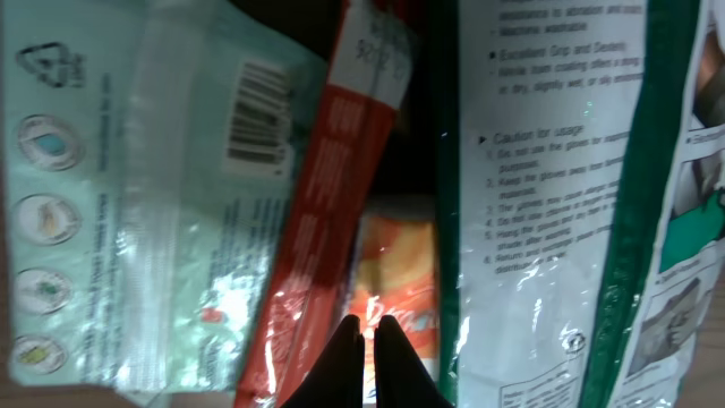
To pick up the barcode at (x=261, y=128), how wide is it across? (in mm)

14 mm

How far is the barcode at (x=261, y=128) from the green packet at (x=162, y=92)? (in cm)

2.2 cm

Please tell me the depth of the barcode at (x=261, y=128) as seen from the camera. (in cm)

8.9 cm

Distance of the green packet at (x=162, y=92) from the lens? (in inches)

3.2 in

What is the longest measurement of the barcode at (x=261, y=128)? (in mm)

24 mm

